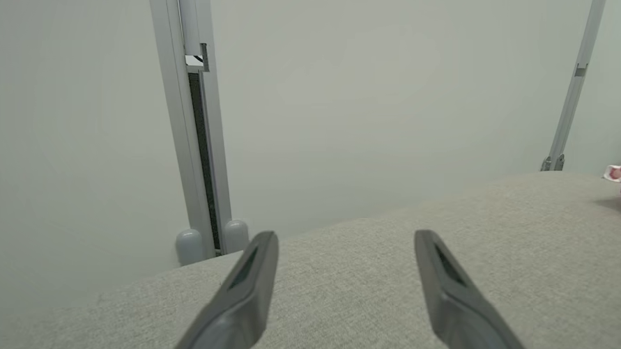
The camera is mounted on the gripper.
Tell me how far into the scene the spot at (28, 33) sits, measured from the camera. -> About 16.1 in.
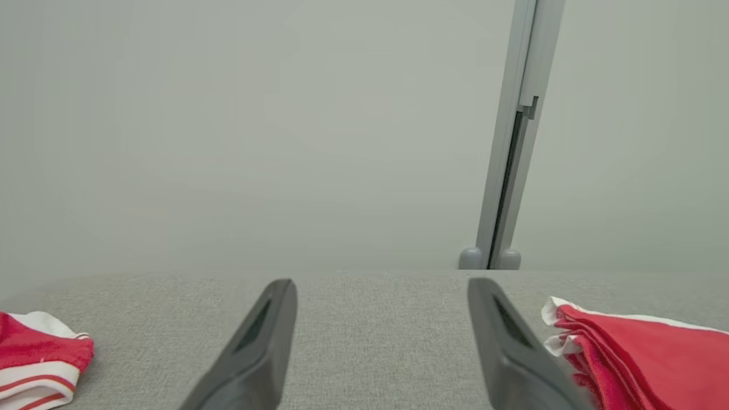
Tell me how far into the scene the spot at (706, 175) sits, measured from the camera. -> About 28.1 in.
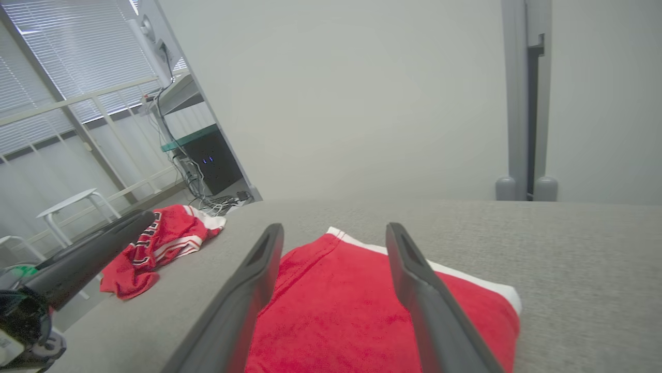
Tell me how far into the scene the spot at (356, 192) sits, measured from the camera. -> About 32.4 in.
